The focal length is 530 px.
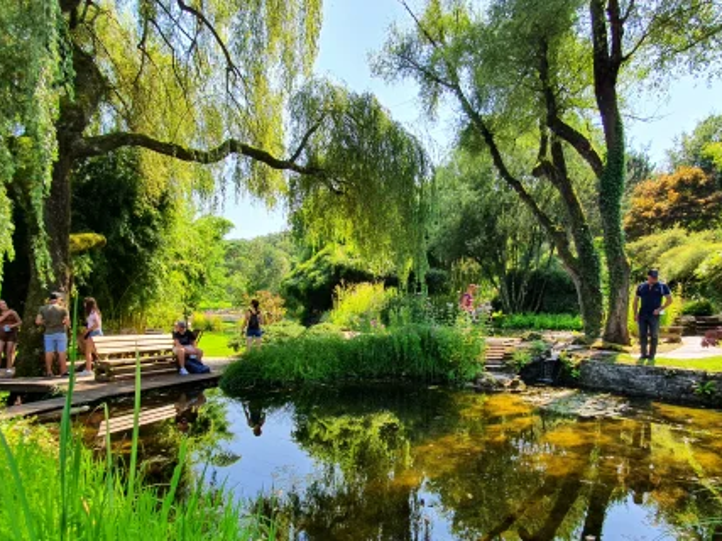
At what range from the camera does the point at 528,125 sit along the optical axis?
426 inches

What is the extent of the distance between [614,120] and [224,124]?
6.99m

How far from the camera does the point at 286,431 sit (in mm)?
6135

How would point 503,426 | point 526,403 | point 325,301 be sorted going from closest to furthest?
point 503,426
point 526,403
point 325,301

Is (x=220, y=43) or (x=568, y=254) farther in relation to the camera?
(x=568, y=254)

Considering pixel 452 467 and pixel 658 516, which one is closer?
pixel 658 516

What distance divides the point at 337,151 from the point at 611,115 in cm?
511

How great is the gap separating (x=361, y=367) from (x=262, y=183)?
146 inches

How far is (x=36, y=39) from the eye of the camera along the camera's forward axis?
13.1ft

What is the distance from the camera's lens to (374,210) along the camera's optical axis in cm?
950

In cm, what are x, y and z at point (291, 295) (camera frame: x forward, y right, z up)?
(2169, -282, -101)

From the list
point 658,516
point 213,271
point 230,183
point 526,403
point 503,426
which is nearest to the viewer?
point 658,516

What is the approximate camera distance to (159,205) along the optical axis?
12322 millimetres

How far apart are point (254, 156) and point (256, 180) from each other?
51cm

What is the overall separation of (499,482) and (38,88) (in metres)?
4.78

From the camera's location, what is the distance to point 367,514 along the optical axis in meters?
3.78

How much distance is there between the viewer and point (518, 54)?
9564mm

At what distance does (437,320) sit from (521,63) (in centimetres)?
517

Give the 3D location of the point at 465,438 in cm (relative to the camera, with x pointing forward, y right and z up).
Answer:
(563, 113, -181)

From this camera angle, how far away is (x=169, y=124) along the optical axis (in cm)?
899

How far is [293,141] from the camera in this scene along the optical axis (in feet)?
30.5

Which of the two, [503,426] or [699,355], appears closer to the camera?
[503,426]

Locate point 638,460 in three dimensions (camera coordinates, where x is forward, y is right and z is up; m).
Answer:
(4.78, 2.56, -1.75)
